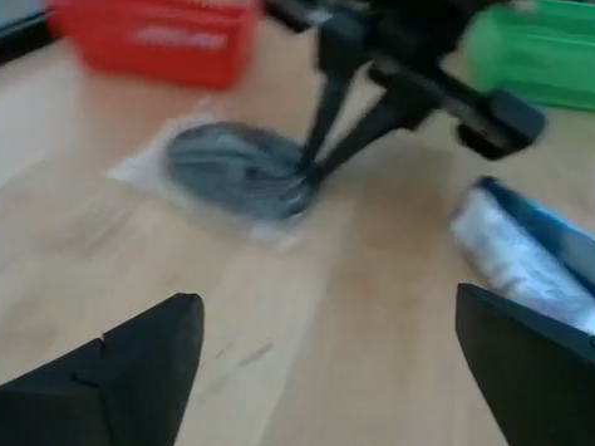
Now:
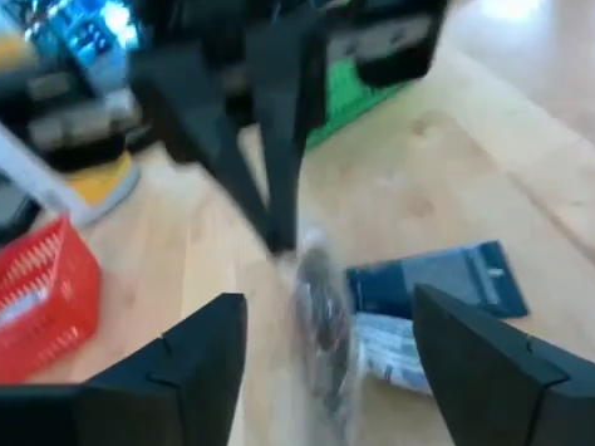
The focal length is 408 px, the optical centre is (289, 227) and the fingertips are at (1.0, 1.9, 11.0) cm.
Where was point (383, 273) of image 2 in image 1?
[547, 217]
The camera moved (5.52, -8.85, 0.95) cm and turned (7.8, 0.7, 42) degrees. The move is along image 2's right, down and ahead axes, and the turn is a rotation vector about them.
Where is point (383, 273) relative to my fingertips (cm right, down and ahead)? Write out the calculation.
Match in image 1: (547, 217)
Lens distortion: small
With the camera's turn undone = (547, 217) rotated by (-7.8, -0.7, -42) degrees = (483, 104)
Shift in y = 104 - 273 = -169 px
Pixels from centre = 104 - 227 = -123 px
Depth = (focal length * move down - pixels from centre * move ahead) / shift = (408 * (-8.85) - (-123) * 0.95) / (-169) = (-3610.8 - (-116.85)) / (-169) = -3493.95 / (-169) = 20.7 cm
Right of the camera = (x - centre x) * depth / focal length = (383 - 289) * 20.7 / 408 = 4.8 cm
Down from the camera = (y - centre y) * depth / focal length = (273 - 227) * 20.7 / 408 = 2.3 cm
Offset = (right, down, depth) - fingertips = (4.8, 2.3, 20.7) - (1.0, 1.9, 11.0) = (3.8, 0.4, 9.7) cm
Between the fingers? no
